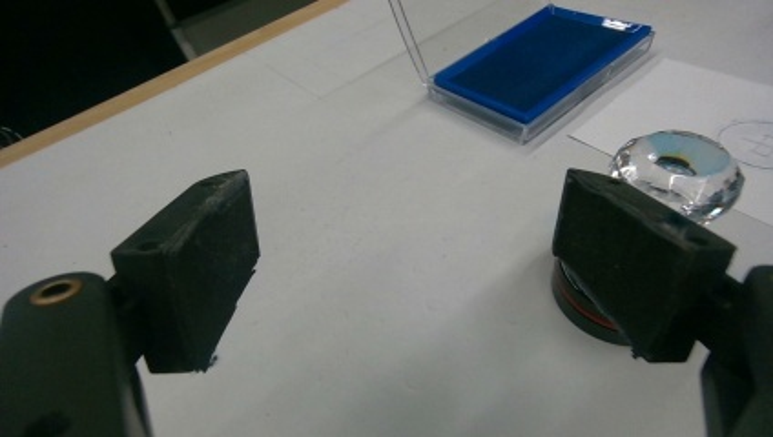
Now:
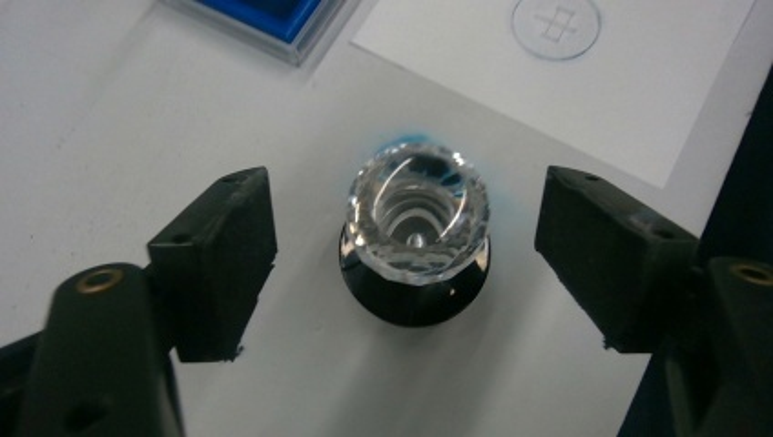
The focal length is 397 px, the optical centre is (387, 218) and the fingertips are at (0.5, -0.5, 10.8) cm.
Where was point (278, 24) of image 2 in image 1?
[519, 111]
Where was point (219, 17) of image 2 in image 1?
[474, 106]
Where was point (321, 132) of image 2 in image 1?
[536, 186]
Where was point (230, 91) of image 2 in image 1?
[467, 152]
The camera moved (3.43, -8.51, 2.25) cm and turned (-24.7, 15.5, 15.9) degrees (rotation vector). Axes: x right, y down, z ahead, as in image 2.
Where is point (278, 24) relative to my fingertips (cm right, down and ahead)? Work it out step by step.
Match in image 1: (519, 111)
Lens distortion: small
Corrected for the turn = (519, 111) rotated by (24.7, -15.5, -15.9) degrees = (357, -127)
Shift in y = -127 - 24 = -151 px
Pixels from centre = -127 - 218 = -345 px
Depth = (focal length × move down - pixels from centre × move ahead) / shift = (397 × (-8.51) - (-345) × 2.25) / (-151) = (-3378.47 - (-776.25)) / (-151) = -2602.22 / (-151) = 17.2 cm
Right of the camera = (x - centre x) × depth / focal length = (278 - 387) × 17.2 / 397 = -4.7 cm
Down from the camera = (y - centre y) × depth / focal length = (24 - 218) × 17.2 / 397 = -8.4 cm
Offset = (right, down, depth) - fingertips = (-4.7, -8.4, 17.2) - (0.5, -0.5, 10.8) = (-5.2, -7.9, 6.4) cm
Between the fingers? no
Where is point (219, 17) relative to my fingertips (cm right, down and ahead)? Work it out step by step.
Match in image 1: (474, 106)
Lens distortion: small
Corrected for the turn = (474, 106) rotated by (24.7, -15.5, -15.9) degrees = (302, -126)
Shift in y = -126 - 17 = -143 px
Pixels from centre = -126 - 218 = -344 px
Depth = (focal length × move down - pixels from centre × move ahead) / shift = (397 × (-8.51) - (-344) × 2.25) / (-143) = (-3378.47 - (-774)) / (-143) = -2604.47 / (-143) = 18.2 cm
Right of the camera = (x - centre x) × depth / focal length = (219 - 387) × 18.2 / 397 = -7.7 cm
Down from the camera = (y - centre y) × depth / focal length = (17 - 218) × 18.2 / 397 = -9.2 cm
Offset = (right, down, depth) - fingertips = (-7.7, -9.2, 18.2) - (0.5, -0.5, 10.8) = (-8.2, -8.7, 7.4) cm
Between the fingers? no
